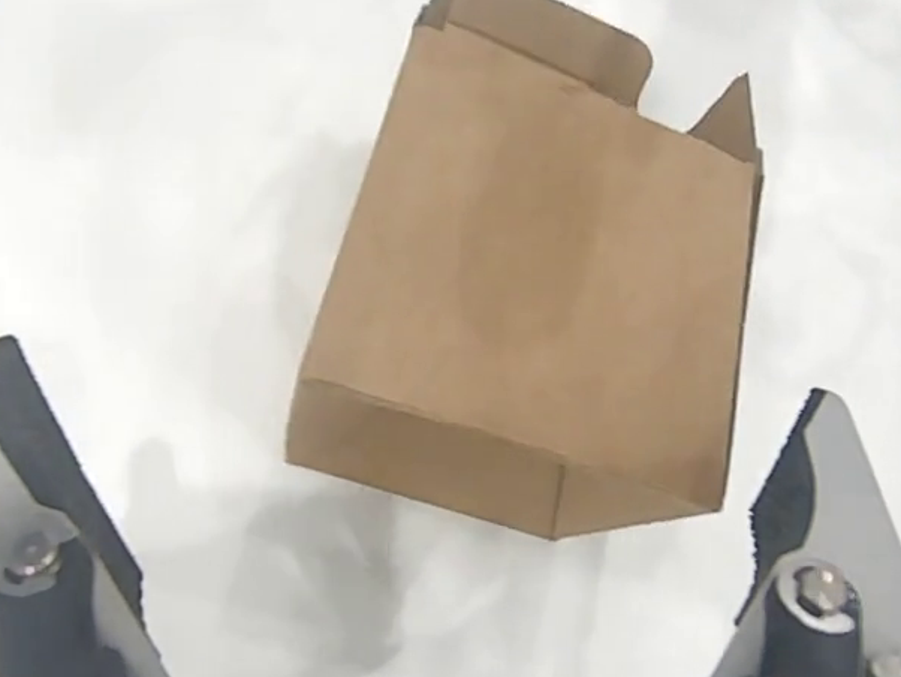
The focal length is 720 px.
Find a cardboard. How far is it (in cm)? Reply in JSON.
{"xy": [526, 342], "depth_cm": 13.1}
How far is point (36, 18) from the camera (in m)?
0.213
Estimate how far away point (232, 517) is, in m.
0.185
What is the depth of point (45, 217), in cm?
19.6
